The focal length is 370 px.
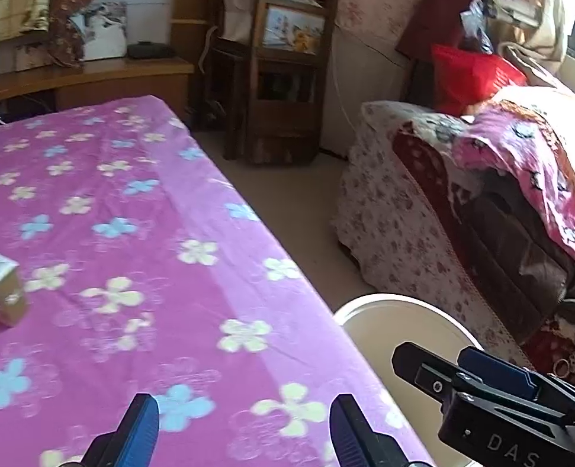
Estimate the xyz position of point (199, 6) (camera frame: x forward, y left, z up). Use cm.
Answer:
(145.2, 36.0, 110.3)

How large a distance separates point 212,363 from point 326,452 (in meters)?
0.104

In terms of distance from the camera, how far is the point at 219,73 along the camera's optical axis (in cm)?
159.2

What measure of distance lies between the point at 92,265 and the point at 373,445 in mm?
297

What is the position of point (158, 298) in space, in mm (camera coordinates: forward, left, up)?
(284, 106, -52)

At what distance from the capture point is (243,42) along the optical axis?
132.8cm

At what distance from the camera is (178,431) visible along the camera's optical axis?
0.644ft

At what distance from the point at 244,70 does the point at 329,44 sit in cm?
39.7

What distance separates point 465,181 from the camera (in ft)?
2.263

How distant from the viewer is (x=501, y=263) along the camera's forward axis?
0.586 meters

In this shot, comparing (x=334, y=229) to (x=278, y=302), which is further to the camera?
(x=334, y=229)

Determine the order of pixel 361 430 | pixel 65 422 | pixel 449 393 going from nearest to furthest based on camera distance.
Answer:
pixel 361 430
pixel 449 393
pixel 65 422

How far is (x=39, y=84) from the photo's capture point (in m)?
1.044

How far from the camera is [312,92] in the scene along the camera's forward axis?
1.519m

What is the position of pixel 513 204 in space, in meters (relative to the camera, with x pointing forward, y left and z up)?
(0.591, -0.424, 0.076)

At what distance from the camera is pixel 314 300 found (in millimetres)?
324

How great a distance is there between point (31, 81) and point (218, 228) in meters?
1.245

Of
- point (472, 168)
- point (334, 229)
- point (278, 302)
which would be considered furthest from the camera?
point (334, 229)

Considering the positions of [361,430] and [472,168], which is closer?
[361,430]

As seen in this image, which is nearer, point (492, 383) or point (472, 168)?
point (492, 383)

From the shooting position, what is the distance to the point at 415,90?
1.496 m

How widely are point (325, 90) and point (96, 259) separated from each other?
4.705 feet

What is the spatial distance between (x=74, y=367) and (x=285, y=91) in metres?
1.562
